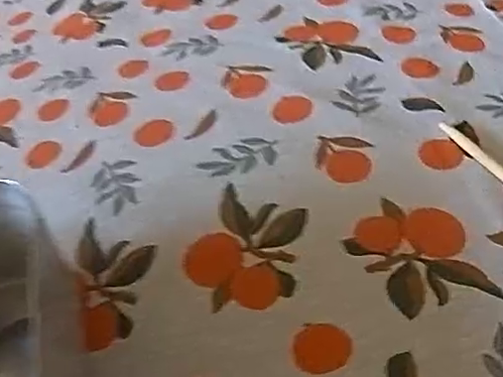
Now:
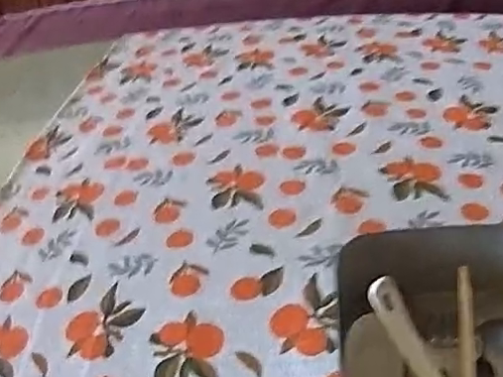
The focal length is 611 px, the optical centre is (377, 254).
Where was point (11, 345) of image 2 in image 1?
out of view
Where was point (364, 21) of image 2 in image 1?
out of view
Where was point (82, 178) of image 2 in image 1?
out of view
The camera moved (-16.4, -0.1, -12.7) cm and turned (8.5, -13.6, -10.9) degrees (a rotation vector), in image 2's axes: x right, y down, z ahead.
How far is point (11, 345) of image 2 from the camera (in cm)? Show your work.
Same point in image 1: out of view, so can't triangulate
Depth ≈ 35.3 cm
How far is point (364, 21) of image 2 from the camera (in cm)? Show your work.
Same point in image 1: out of view, so can't triangulate
Depth ≈ 73.4 cm
